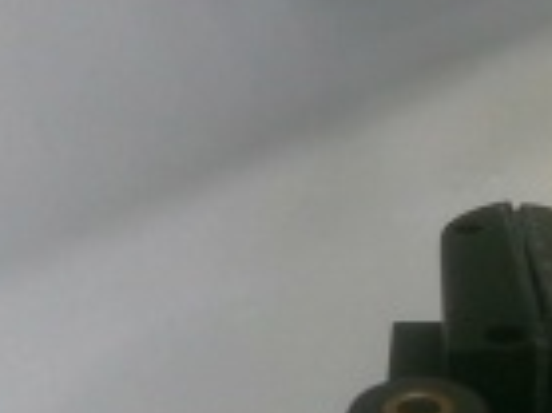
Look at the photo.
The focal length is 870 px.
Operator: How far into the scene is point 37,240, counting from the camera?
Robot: Seen from the camera, point 37,240 lies at a depth of 172 mm.
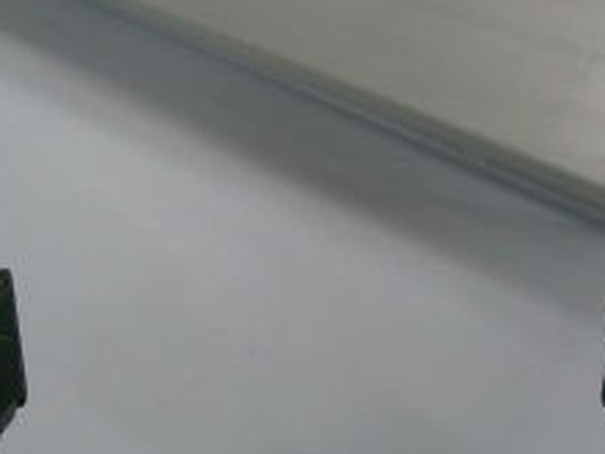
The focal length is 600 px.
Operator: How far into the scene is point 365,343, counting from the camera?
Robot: Seen from the camera, point 365,343 lies at a depth of 187 mm.
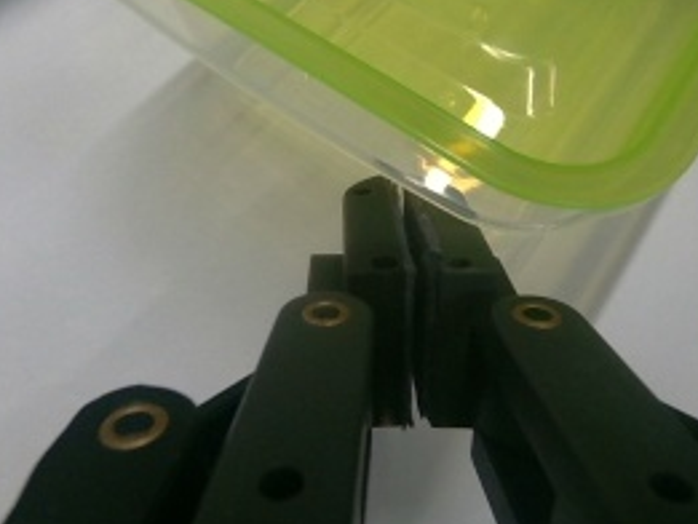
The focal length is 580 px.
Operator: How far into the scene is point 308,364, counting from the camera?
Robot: Seen from the camera, point 308,364 lies at a depth of 69 mm.
